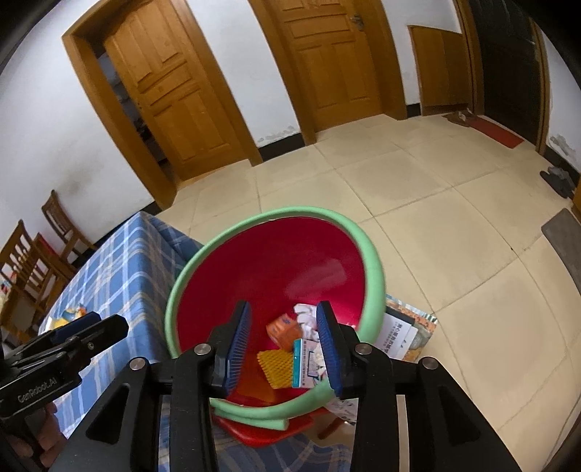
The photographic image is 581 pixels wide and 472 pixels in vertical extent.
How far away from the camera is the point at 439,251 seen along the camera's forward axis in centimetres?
71.2

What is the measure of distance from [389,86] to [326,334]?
2098 mm

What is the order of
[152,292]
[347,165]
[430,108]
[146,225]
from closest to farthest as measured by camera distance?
[152,292] → [146,225] → [347,165] → [430,108]

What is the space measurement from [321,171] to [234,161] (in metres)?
0.90

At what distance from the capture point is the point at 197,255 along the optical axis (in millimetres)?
287

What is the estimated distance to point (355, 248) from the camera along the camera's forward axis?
211 millimetres

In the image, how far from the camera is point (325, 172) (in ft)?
4.20

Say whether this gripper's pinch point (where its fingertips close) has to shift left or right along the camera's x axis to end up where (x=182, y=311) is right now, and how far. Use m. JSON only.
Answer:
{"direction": "left", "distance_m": 0.131}

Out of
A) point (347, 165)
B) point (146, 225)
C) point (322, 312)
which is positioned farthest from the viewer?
point (347, 165)

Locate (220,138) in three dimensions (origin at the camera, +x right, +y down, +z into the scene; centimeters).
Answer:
(-54.2, -92.4, 167.6)

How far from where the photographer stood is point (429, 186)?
37.06 inches

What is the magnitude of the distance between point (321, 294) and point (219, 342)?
1.100 feet

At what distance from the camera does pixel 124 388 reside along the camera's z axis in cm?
5.2

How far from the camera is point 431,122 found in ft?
4.54

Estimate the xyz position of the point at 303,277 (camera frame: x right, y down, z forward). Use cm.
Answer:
(3.1, 4.9, 37.3)

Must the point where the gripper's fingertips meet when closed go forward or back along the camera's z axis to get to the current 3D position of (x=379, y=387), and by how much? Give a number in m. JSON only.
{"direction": "back", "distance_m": 0.073}

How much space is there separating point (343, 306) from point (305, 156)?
52.88 inches

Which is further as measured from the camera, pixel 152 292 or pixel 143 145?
pixel 143 145

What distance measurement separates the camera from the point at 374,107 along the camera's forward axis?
5.409 feet

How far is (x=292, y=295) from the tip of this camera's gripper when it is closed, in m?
0.28

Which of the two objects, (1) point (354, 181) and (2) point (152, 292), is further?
(1) point (354, 181)

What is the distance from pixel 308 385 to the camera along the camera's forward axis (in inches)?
12.68

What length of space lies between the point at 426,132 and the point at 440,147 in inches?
10.46

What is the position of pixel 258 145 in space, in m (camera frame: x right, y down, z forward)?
(-0.204, -0.781, 1.559)

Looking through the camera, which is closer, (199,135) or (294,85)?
(294,85)

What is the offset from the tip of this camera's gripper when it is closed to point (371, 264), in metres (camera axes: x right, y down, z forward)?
(0.068, -0.023, 0.043)

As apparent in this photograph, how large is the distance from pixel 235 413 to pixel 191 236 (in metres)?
1.30
